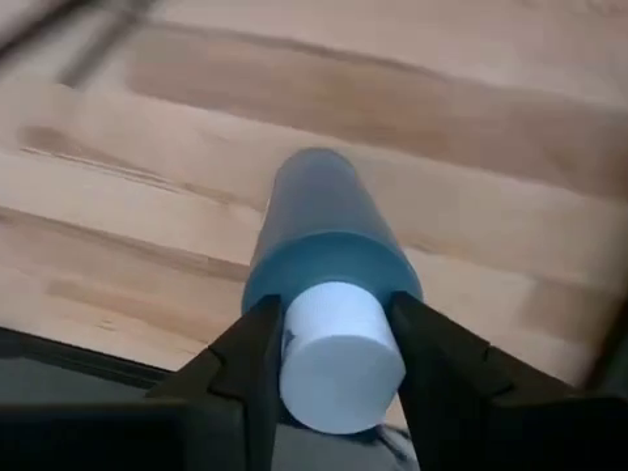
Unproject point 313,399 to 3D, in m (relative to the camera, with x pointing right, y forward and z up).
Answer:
(0.000, 0.086, -0.034)

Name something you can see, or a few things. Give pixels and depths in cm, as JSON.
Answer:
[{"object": "grey-blue paint bottle", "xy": [323, 229], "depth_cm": 10.6}]

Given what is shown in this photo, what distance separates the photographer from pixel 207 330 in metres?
0.290

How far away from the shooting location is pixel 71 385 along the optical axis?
11.78 inches

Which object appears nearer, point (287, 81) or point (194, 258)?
point (287, 81)

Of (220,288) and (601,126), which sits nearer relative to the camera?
(601,126)

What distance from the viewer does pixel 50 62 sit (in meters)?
0.238

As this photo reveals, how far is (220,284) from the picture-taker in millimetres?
276

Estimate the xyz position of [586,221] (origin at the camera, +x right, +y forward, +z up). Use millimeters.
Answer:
(151, 238, 8)

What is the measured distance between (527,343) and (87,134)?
30.0cm

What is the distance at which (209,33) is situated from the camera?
22.4 cm

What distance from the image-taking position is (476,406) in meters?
0.061

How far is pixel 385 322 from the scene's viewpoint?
0.093 metres

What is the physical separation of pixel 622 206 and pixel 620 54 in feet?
0.256

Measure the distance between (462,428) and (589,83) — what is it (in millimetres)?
215

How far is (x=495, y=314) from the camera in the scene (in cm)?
26.3

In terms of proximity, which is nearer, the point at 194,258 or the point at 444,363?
the point at 444,363

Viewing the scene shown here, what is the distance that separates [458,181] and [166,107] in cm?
17.0
